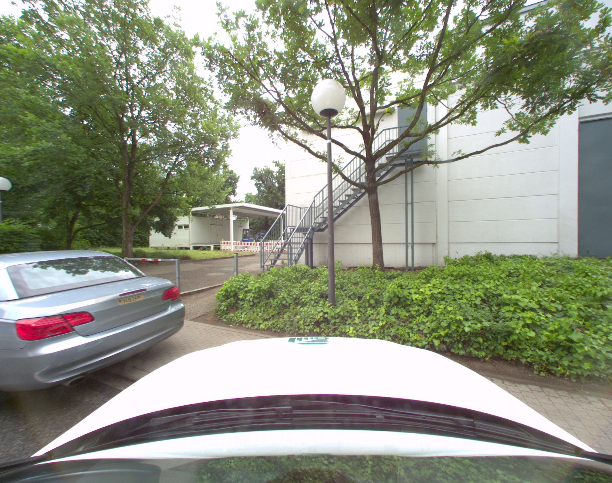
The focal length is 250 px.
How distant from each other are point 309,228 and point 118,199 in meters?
12.2

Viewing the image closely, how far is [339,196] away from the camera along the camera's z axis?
35.0ft

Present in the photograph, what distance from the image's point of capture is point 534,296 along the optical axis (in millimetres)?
3192

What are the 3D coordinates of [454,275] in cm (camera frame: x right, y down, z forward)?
(262, 59, 441)

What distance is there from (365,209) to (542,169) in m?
5.70

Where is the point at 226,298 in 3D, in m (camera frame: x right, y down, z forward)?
(-1.57, 1.11, 5.01)

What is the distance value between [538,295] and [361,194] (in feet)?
24.3

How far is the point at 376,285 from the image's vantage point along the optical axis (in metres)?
5.04

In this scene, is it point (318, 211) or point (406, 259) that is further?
point (318, 211)

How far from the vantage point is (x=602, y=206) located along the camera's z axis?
297 inches

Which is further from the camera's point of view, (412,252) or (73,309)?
(412,252)

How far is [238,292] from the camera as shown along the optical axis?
201 inches

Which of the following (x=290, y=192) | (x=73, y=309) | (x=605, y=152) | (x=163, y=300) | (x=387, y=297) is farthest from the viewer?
(x=290, y=192)

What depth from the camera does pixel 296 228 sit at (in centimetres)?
1033

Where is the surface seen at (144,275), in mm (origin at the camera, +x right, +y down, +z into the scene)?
(-2252, 474, 3500)

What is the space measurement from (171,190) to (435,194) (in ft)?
43.2

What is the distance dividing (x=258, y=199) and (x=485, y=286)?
3667 centimetres

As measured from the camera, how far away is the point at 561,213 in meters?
7.85

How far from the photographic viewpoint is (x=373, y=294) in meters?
4.07

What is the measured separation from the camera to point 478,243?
886cm

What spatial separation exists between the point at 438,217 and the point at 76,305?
32.9ft

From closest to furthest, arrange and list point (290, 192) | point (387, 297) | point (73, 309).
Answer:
point (73, 309) < point (387, 297) < point (290, 192)

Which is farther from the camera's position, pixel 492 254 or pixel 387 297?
pixel 492 254
